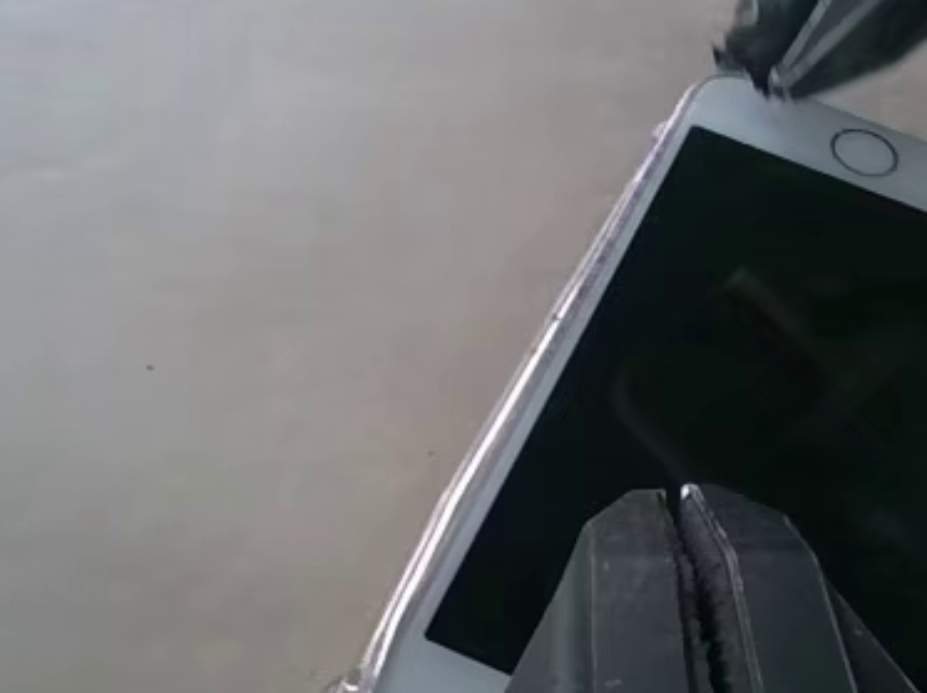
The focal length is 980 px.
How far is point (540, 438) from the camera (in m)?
0.120
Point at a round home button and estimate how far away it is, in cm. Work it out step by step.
Pixel: (868, 152)
Opposite edges: (833, 151), (895, 151)
Size in the image = 895 − 833 = 62 px
Physical size ≈ 1.0 cm
Depth = focal length × physical size ÷ size in the image = 980 × 1.0 ÷ 62 = 15.8 cm
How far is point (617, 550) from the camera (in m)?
0.086
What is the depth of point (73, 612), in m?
0.104
